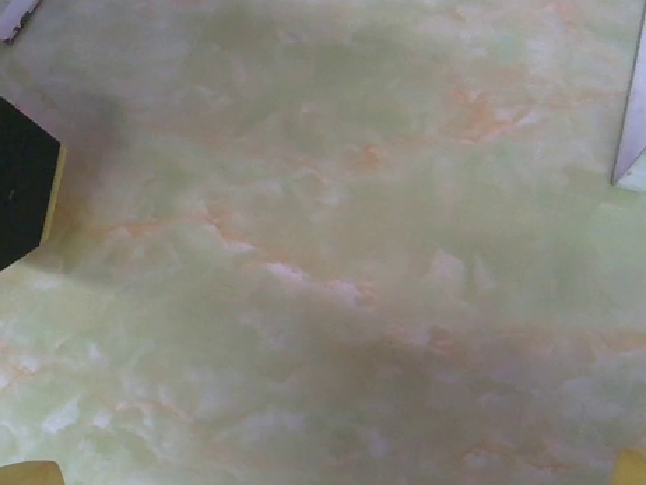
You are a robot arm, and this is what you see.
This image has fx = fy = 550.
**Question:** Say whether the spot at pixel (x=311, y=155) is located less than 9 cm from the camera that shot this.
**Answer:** No.

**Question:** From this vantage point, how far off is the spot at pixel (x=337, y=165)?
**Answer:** 22.0 cm.

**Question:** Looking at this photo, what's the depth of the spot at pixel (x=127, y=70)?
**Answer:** 24.6 cm.

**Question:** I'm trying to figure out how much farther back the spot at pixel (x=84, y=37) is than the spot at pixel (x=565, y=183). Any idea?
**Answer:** 4.5 cm.

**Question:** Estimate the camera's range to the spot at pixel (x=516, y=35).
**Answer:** 24.3 cm.

